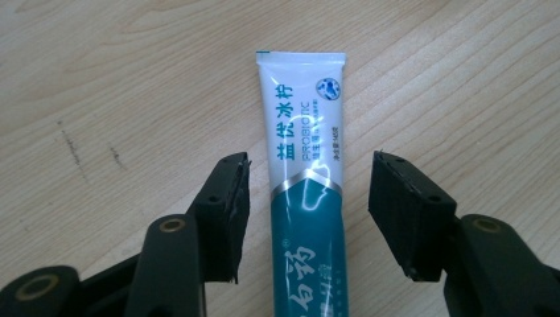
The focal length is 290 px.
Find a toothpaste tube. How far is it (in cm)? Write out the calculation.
Location: (300, 75)
Edges: (271, 184), (341, 183)
Size in the image = sqrt((341 - 271)^2 + (184 - 183)^2) = 70 px
Actual size: about 3.2 cm
Depth = focal length * actual size / size in the image = 290 * 3.2 / 70 = 13.3 cm
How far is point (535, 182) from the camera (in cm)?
13.7
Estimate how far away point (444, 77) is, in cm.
14.8
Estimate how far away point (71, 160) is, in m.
0.162
